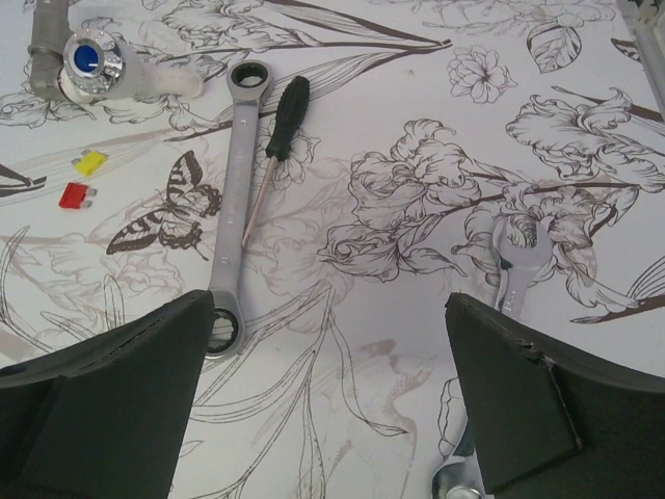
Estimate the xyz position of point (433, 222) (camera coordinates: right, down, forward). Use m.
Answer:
(0.065, -0.019, 0.272)

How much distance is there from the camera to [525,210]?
0.908 ft

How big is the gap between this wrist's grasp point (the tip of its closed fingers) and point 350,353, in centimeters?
9.6

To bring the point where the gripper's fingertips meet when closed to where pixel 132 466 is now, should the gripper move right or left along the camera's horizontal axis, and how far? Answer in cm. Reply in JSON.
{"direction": "left", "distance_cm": 4.0}

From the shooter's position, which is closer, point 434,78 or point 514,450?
point 514,450

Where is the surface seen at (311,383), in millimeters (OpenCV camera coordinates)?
(-14, 73, 228)

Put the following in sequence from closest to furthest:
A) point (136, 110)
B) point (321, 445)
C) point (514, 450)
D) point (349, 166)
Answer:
point (514, 450) → point (321, 445) → point (349, 166) → point (136, 110)

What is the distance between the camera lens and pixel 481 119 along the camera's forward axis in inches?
12.23

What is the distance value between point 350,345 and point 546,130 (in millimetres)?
221

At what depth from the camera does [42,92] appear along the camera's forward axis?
30.0 centimetres

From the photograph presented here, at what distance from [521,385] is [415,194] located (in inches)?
7.96

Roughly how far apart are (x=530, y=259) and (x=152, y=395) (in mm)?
230

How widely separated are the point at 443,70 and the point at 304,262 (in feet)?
0.66

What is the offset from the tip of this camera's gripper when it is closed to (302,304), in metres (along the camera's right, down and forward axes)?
(-0.014, 0.014, 0.099)

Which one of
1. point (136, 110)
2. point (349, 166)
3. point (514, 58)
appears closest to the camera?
point (349, 166)

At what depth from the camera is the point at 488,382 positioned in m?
0.11

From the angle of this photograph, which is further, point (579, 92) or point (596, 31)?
point (596, 31)

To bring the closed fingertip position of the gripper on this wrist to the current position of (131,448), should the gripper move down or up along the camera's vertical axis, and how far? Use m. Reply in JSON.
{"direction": "down", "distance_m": 0.026}

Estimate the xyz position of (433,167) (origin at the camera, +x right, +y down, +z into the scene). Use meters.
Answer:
(0.070, -0.060, 0.291)

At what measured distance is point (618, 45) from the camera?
347 mm

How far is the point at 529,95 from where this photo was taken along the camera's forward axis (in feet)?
1.05

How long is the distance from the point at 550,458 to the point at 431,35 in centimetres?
35.4

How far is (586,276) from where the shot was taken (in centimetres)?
25.7

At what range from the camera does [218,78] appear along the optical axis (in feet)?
1.07

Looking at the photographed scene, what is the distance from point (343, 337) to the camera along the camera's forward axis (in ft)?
0.79

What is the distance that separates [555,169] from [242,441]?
0.27 meters

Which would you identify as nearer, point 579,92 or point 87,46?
point 87,46
